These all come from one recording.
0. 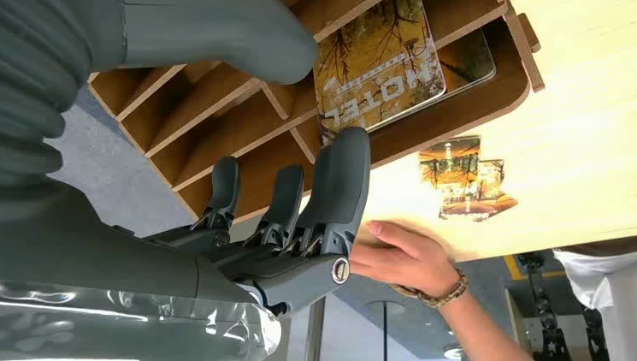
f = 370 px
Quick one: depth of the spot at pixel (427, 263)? 0.423 m.
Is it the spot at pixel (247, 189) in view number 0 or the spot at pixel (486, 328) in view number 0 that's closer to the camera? The spot at pixel (247, 189) in view number 0.
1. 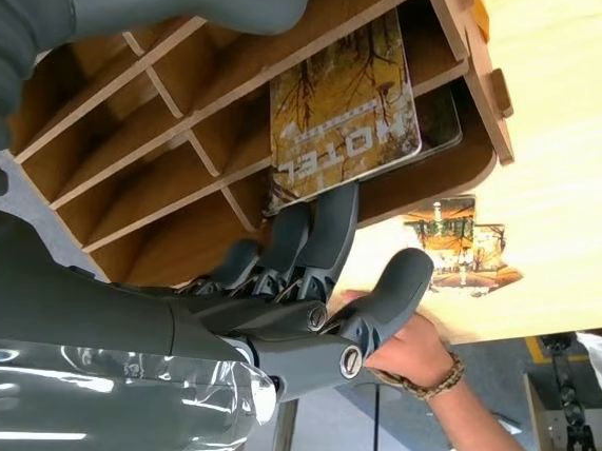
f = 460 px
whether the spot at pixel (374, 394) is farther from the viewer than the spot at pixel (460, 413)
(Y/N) Y.
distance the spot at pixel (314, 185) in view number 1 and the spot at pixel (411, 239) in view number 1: 0.242 m.
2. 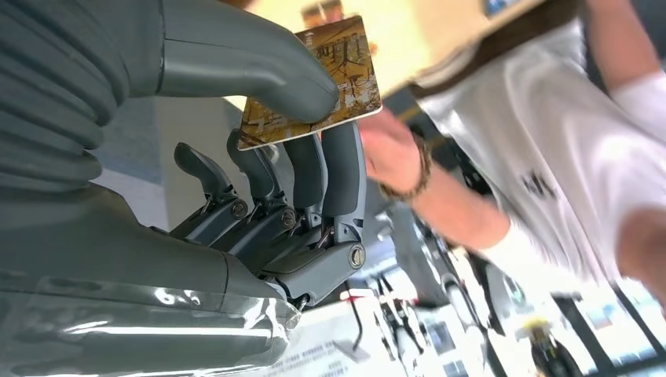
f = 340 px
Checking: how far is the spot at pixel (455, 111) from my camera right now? 0.823 m.
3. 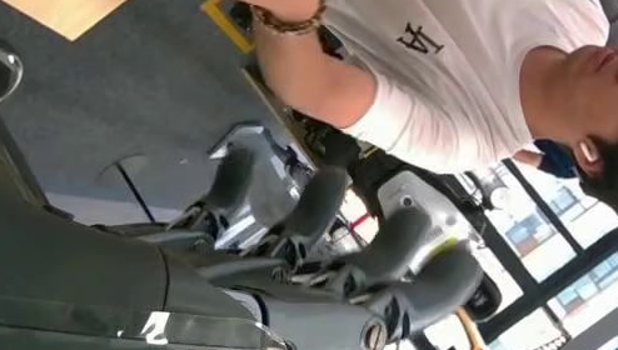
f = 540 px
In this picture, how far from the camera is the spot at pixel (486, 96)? 0.747 m.
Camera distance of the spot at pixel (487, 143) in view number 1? 0.132 m.
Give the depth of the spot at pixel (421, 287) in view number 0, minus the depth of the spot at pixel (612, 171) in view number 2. -0.116 m.
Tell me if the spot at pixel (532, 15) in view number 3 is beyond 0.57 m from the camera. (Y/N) Y.
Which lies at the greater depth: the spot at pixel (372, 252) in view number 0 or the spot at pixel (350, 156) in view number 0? The spot at pixel (372, 252) in view number 0.
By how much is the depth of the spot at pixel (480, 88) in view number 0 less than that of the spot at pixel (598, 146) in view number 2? 0.424 m.
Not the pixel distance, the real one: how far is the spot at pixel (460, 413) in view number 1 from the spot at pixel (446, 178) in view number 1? 0.377 m.
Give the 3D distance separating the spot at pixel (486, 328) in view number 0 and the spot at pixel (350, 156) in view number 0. 0.399 m.
